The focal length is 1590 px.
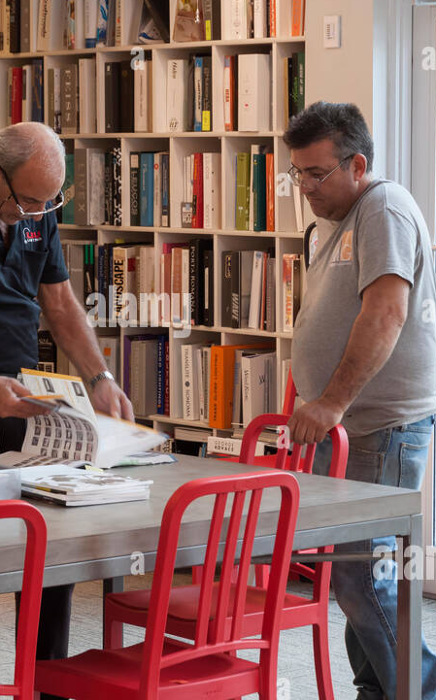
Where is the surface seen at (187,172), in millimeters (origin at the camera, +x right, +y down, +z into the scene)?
(-132, -777, 6959)

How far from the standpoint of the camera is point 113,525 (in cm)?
326

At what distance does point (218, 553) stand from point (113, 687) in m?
0.51

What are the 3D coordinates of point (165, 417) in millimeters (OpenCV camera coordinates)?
(-235, 304, 7109)

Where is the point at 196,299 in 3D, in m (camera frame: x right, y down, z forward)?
(-0.09, -0.22, 6.99)

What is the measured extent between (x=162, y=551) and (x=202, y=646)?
0.29 metres

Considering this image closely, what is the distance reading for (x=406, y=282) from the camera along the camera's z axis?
14.3ft

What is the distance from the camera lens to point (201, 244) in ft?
22.8

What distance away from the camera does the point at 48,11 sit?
25.0ft

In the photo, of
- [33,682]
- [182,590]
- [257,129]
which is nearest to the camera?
[33,682]

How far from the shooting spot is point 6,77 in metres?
7.95

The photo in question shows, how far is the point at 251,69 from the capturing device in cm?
659

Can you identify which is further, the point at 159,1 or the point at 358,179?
the point at 159,1

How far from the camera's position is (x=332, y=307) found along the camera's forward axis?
4507 mm

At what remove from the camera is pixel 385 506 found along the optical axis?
3731mm

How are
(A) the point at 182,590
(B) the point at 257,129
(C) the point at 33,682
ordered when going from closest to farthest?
(C) the point at 33,682, (A) the point at 182,590, (B) the point at 257,129

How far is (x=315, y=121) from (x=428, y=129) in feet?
6.10

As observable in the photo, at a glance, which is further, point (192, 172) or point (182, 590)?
point (192, 172)

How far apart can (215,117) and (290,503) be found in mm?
3662

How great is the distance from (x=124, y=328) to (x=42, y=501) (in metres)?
3.77

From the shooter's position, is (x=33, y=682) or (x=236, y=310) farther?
(x=236, y=310)

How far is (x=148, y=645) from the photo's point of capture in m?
3.22

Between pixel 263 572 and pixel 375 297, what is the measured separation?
35.2 inches
